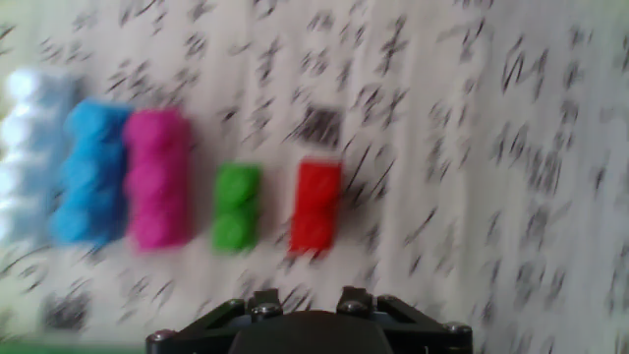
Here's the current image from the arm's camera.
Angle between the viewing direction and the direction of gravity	4 degrees
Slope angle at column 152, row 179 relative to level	14 degrees
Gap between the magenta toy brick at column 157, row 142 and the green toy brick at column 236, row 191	0.6 inches
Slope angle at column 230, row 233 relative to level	17 degrees
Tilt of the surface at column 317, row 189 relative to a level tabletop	24 degrees
